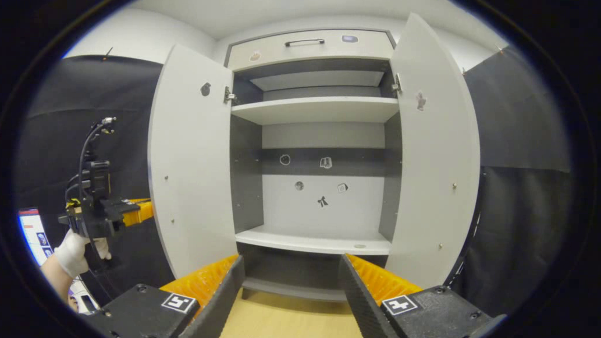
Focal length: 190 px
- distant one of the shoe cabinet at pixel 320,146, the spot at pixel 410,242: the shoe cabinet at pixel 320,146
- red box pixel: can't see any red box
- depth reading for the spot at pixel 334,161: 30.8 in
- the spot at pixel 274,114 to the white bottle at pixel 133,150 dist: no white bottle visible
